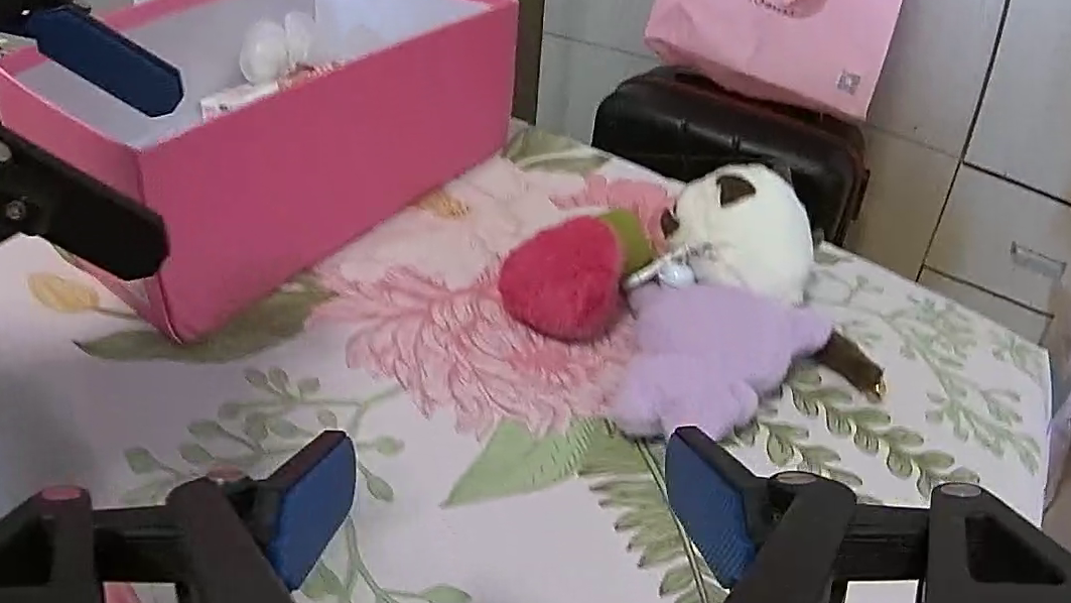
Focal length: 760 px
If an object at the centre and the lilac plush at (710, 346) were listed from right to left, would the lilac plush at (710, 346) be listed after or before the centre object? before
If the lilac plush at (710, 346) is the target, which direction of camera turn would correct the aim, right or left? right
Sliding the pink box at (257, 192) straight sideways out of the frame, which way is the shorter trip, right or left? left
